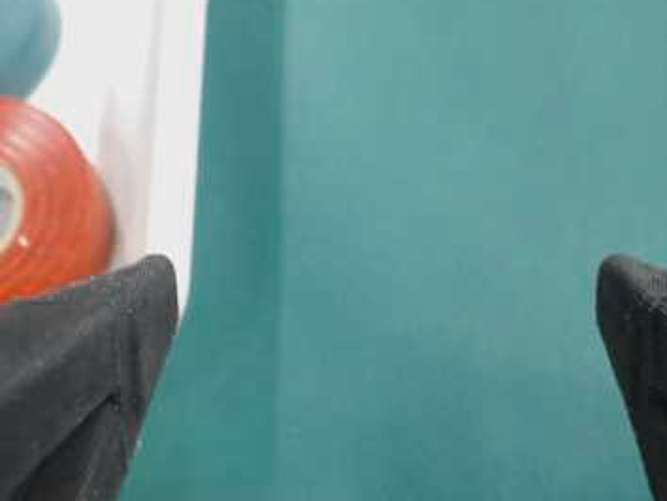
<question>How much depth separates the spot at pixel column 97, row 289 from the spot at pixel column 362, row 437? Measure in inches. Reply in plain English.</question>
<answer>Taking the spot at pixel column 97, row 289 as the reference, the spot at pixel column 362, row 437 is farther away by 5.7in.</answer>
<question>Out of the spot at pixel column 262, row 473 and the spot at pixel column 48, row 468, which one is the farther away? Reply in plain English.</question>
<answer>Of the spot at pixel column 262, row 473 and the spot at pixel column 48, row 468, the one with the larger depth is the spot at pixel column 262, row 473.</answer>
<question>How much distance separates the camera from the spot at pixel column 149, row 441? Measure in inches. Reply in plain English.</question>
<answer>Along the camera's viewing axis, the spot at pixel column 149, row 441 is 11.9in out.</answer>
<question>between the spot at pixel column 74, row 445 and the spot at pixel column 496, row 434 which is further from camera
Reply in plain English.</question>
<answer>In this photo, of the spot at pixel column 74, row 445 and the spot at pixel column 496, row 434, the more distant one is the spot at pixel column 496, row 434.</answer>
